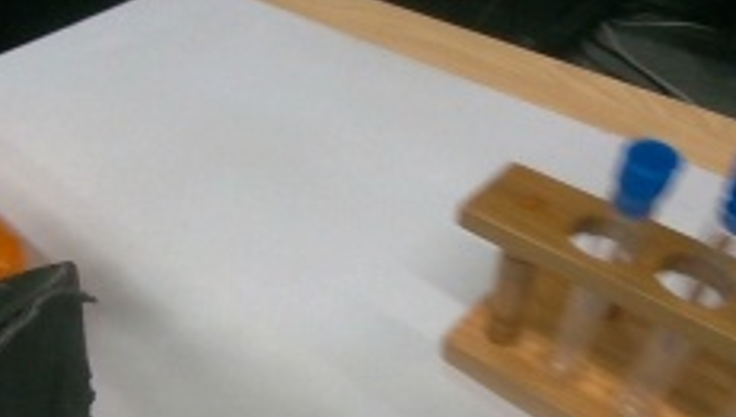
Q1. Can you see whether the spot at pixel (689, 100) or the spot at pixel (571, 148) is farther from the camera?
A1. The spot at pixel (689, 100)

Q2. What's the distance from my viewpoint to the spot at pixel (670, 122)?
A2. 0.470m

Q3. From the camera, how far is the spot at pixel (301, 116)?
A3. 0.445m

